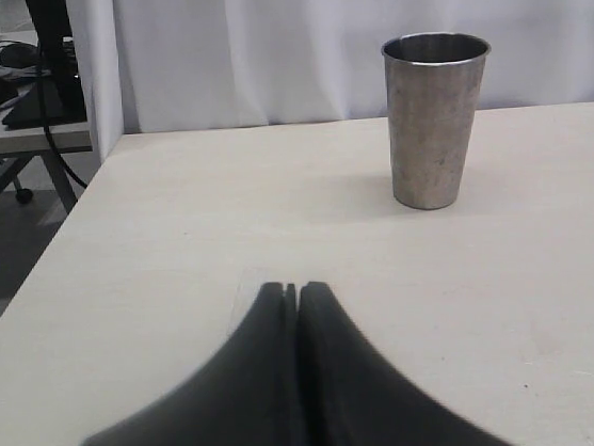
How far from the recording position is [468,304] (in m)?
0.388

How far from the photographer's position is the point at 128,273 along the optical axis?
0.456m

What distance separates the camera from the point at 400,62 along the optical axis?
1.368 feet

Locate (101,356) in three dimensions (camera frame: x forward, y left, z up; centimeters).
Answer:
(37.9, 13.8, -9.4)

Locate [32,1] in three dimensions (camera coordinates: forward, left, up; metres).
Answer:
(0.741, 0.373, 0.312)

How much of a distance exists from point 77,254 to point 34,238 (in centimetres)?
155.9

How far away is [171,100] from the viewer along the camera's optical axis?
677mm

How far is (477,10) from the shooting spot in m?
0.613

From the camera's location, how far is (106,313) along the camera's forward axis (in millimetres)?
416

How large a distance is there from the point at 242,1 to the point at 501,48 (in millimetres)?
318

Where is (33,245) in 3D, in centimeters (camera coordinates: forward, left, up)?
(182.5, 90.1, -7.7)

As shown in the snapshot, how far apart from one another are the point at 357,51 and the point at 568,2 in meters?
0.249

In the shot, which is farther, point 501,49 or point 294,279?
point 501,49

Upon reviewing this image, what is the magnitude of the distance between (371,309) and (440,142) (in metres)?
0.161

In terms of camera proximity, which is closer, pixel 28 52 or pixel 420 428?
pixel 420 428

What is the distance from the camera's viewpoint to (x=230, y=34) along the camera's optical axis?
0.626 metres

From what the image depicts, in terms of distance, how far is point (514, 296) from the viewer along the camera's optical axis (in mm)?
391

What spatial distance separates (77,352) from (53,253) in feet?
0.469

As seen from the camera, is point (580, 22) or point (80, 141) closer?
point (580, 22)

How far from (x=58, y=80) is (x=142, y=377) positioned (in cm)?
60.8

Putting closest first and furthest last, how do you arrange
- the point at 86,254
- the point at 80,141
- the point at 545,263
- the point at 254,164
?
1. the point at 545,263
2. the point at 86,254
3. the point at 254,164
4. the point at 80,141

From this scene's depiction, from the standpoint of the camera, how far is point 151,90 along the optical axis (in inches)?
26.38

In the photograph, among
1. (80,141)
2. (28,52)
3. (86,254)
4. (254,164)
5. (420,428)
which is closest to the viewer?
(420,428)
